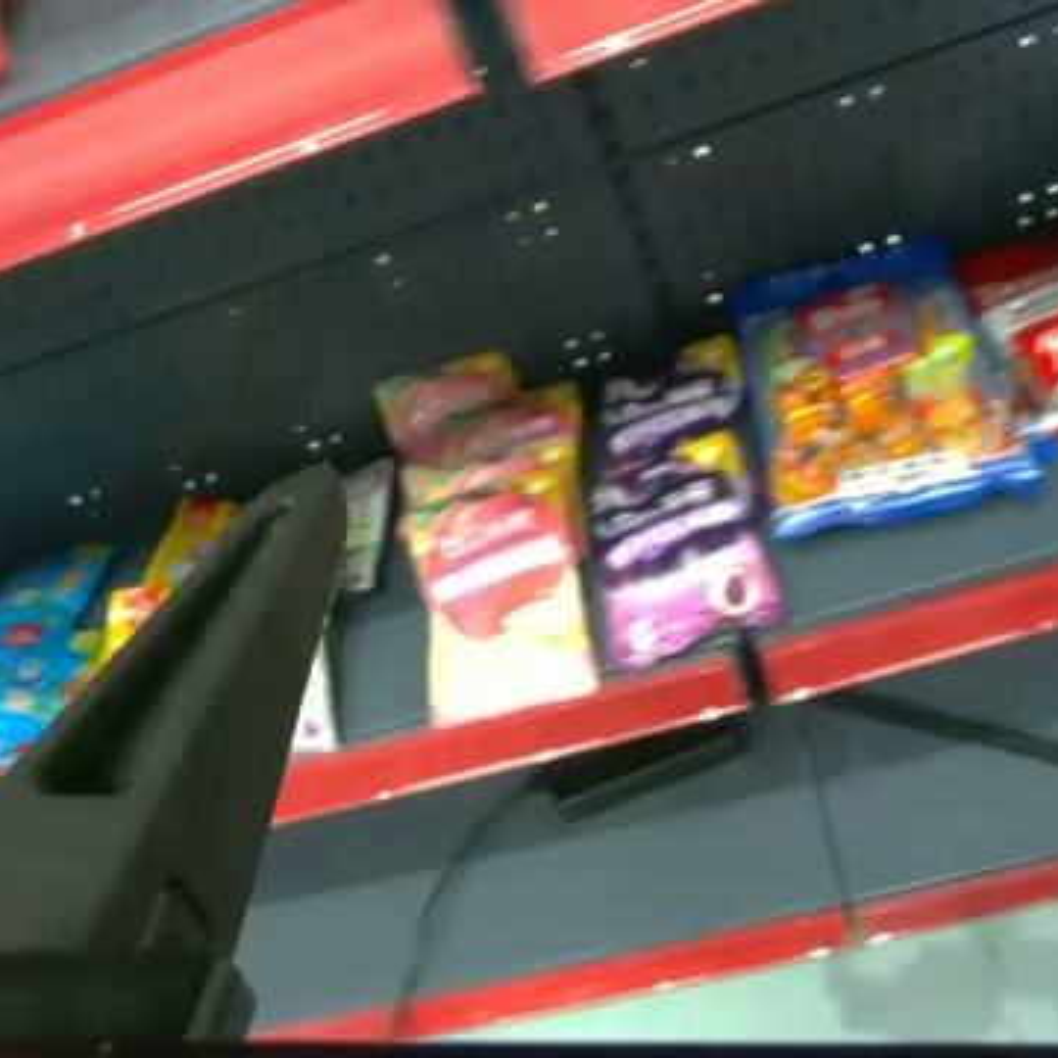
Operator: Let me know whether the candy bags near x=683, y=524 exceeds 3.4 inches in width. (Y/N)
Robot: Y.
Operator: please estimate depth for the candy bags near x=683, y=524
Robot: 62.4 centimeters or so.
